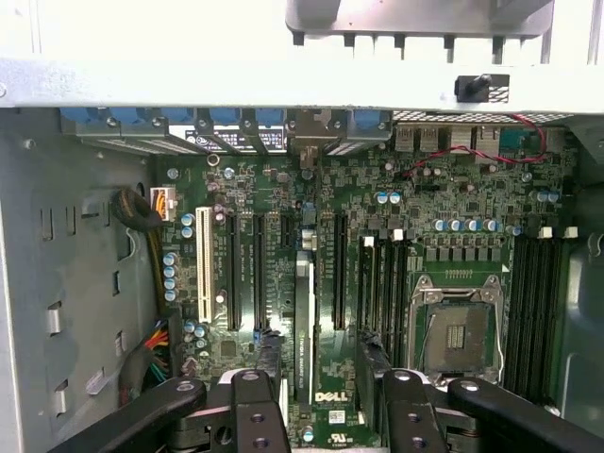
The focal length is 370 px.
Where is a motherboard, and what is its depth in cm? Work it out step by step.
Location: (380, 244)
Edge pixels: (168, 304), (545, 271)
Size in the image = sqrt((545 - 168)**2 + (304 - 271)**2) = 378 px
True size ~ 29.7 cm
Depth = focal length * true size / size in the image = 370 * 29.7 / 378 = 29.1 cm
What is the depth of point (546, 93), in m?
0.130
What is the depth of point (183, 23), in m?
0.278
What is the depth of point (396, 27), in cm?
28.4
